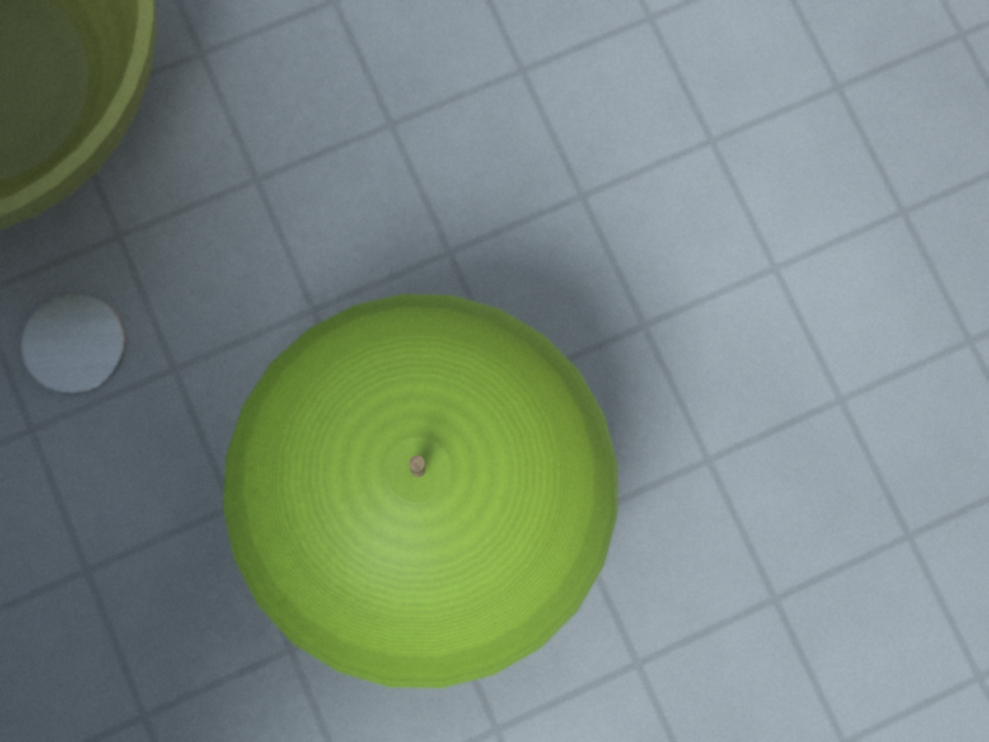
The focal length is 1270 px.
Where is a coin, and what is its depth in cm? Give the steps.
Pixel: (73, 344)
Edges: (36, 380), (109, 307)
Span in pixels = sqrt((109 - 36)^2 + (380 - 307)^2) = 103 px
Actual span: about 2.2 cm
Distance from the camera = focal length * actual span / span in pixels = 1270 * 2.2 / 103 = 27.1 cm
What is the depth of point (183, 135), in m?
0.293
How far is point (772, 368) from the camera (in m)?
0.288
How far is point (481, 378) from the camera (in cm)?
21.9
